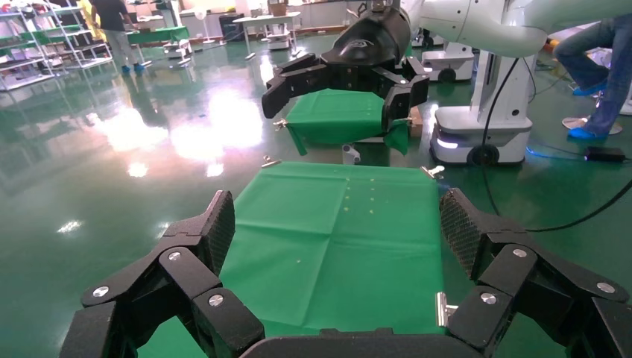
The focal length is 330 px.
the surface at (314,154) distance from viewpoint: 167.5 cm.
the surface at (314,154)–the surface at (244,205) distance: 77.1 cm.
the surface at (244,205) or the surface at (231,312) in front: The surface at (231,312).
